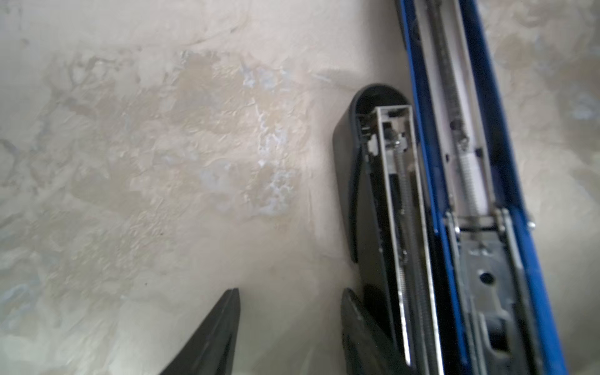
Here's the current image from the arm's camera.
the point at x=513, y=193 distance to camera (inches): 2.5
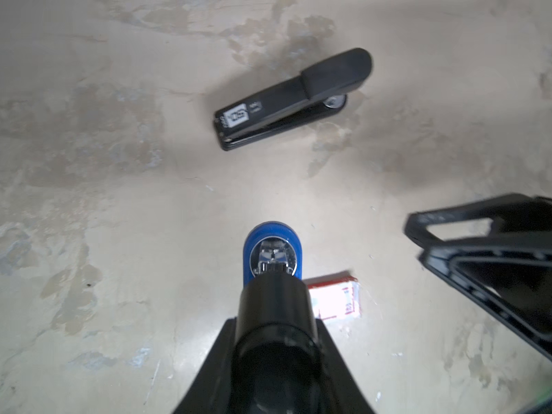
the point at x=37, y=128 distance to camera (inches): 7.8
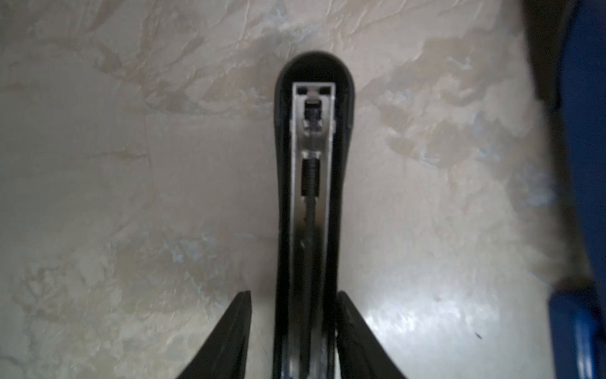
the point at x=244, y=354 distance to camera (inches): 3.3
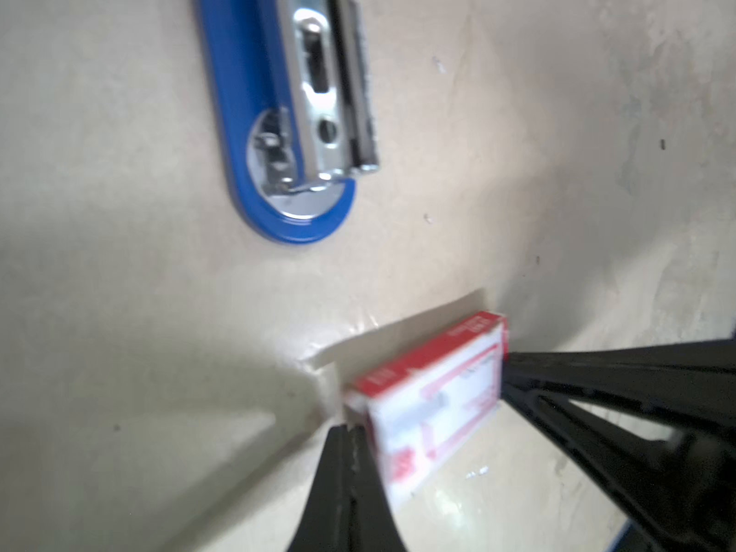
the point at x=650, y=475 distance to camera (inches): 4.8
